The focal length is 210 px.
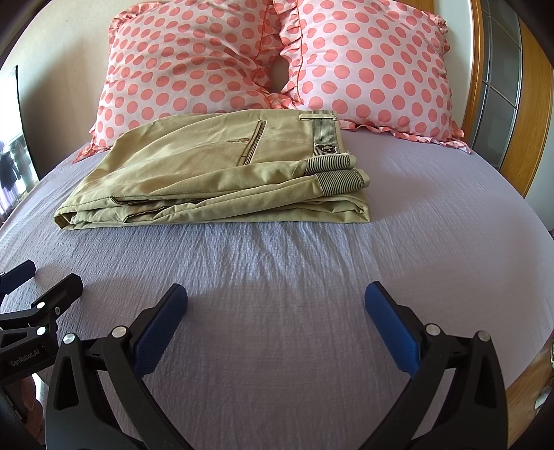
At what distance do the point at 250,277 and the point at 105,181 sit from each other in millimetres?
193

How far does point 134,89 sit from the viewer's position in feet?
0.979

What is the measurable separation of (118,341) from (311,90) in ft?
1.366

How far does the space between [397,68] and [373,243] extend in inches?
13.98

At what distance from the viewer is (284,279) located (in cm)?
12.2

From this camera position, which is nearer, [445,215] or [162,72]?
[445,215]

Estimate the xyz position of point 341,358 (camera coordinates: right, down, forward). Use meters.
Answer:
(0.032, 0.065, 0.087)

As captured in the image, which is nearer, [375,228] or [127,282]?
[127,282]

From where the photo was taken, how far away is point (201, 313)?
105mm

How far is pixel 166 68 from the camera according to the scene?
300 mm

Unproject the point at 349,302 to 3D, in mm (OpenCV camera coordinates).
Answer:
(41, 43, 110)

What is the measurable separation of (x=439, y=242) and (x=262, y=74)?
0.482 meters

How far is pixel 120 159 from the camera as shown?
0.227 metres

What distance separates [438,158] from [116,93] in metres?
0.650

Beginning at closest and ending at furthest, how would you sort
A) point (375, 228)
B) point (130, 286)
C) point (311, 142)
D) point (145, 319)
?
point (145, 319), point (130, 286), point (375, 228), point (311, 142)

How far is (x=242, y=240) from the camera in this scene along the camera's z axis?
146 millimetres

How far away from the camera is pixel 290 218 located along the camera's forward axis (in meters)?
0.156

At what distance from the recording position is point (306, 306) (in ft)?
0.356

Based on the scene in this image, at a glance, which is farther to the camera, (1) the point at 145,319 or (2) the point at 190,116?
(2) the point at 190,116

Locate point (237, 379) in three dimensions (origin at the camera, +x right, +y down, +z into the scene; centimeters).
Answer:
(-1.8, 7.2, 8.0)

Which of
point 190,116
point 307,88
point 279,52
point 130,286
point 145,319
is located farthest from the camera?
point 279,52

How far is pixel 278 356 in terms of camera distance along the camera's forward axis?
8.9 cm

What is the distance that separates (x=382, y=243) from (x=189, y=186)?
144mm
